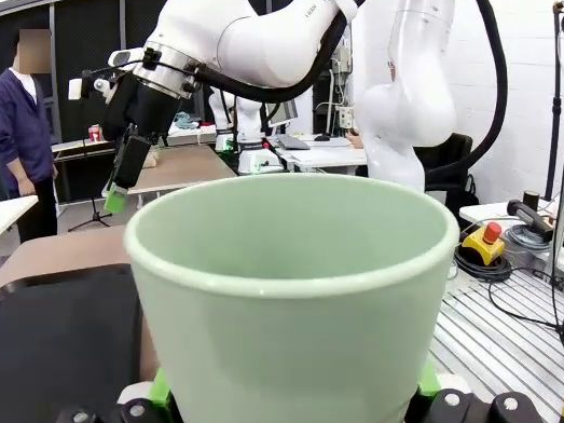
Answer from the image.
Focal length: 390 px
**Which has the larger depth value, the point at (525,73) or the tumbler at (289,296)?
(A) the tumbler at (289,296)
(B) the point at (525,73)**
B

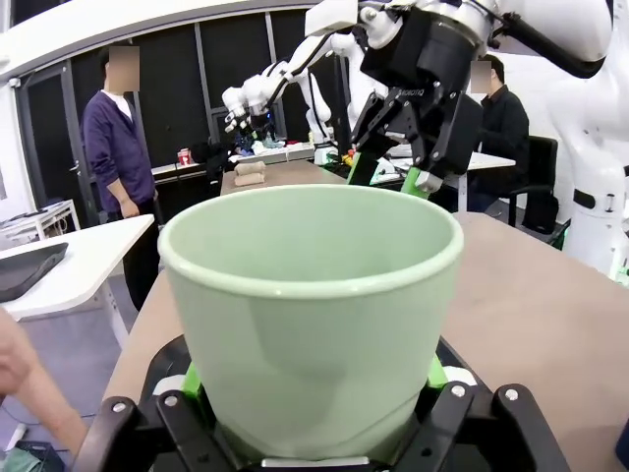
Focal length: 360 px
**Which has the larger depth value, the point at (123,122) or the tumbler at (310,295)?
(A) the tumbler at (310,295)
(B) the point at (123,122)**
B

